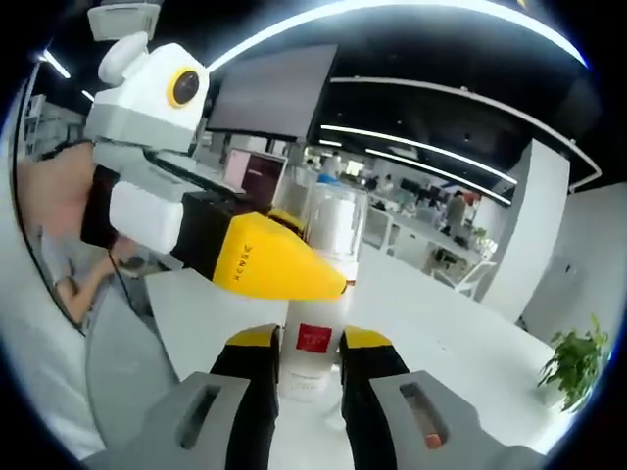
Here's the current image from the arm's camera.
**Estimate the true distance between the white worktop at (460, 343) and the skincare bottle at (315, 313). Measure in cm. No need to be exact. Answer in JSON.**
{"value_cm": 75}

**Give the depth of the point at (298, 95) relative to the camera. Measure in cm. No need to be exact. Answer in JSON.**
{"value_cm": 51}

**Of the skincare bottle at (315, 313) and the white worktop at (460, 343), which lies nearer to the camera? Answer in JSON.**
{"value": "skincare bottle"}

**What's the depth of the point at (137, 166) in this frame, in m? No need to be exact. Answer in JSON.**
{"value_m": 0.06}

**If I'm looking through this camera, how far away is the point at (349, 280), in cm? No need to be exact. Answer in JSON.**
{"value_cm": 9}

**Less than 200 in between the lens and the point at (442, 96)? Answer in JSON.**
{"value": true}

